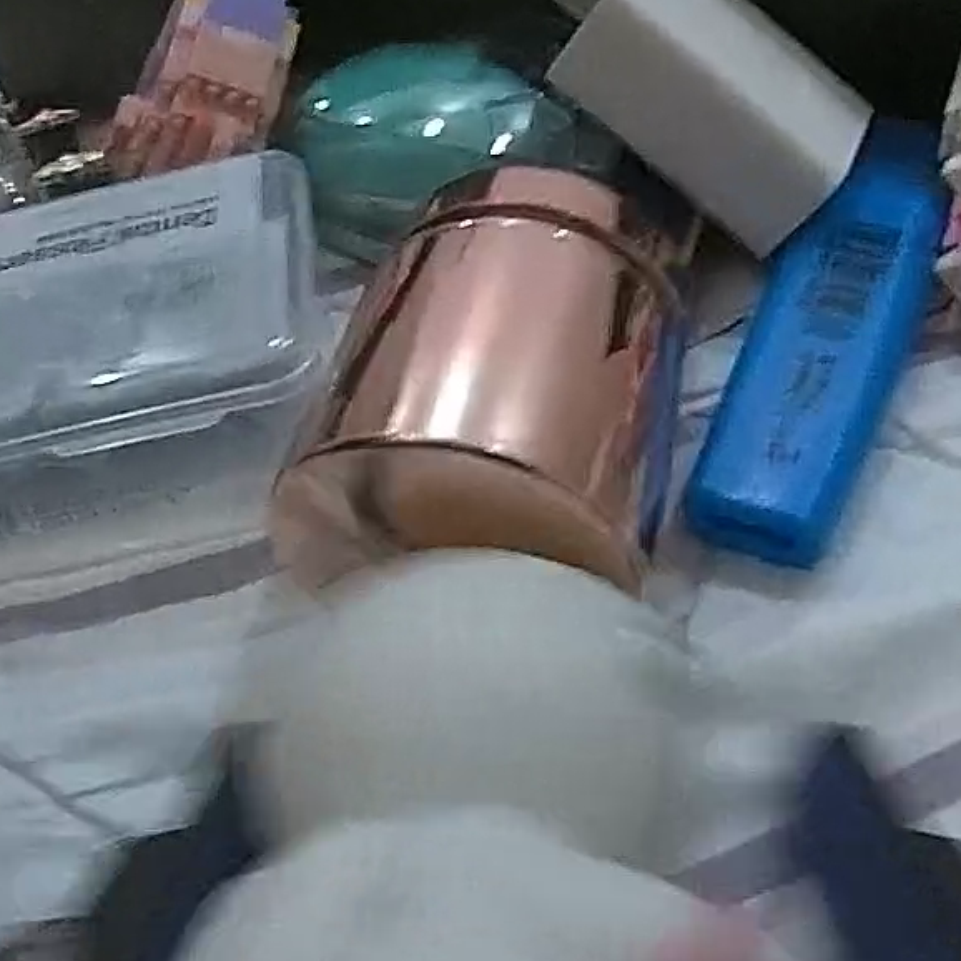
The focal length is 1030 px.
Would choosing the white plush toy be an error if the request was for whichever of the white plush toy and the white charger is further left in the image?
No.
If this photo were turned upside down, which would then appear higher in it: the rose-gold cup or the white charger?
The rose-gold cup.
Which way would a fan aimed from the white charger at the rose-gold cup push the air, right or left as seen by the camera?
Left.
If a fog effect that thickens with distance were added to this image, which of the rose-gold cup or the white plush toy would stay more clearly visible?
The white plush toy.
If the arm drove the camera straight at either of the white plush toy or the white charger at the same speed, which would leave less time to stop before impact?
The white plush toy.
